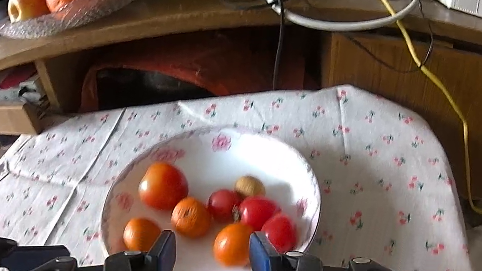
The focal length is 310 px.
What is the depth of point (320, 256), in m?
0.23
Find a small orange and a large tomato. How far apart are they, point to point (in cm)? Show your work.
Small orange: at (232, 244), depth ≈ 21.5 cm
Large tomato: at (163, 186), depth ≈ 26.2 cm
Gap in the image plane ≈ 6.7 cm
Depth gap = 26.2 - 21.5 = 4.7 cm
Distance = √(gap in the image plane² + depth gap²) = √(6.7² + 4.7²) = 8.2 cm
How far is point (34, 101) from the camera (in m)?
0.45
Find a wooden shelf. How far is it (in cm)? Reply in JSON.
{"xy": [192, 15], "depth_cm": 31.1}
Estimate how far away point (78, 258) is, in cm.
26.6
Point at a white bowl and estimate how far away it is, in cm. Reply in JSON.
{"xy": [263, 152], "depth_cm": 29.3}
